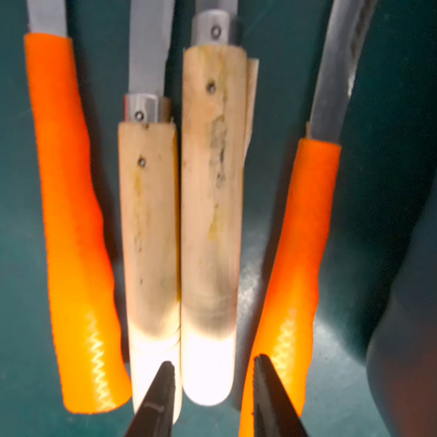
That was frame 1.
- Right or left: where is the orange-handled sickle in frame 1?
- Left.
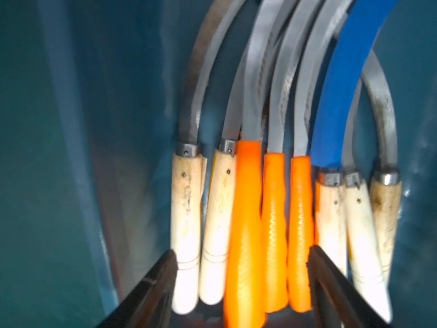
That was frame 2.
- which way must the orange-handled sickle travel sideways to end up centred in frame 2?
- Left.
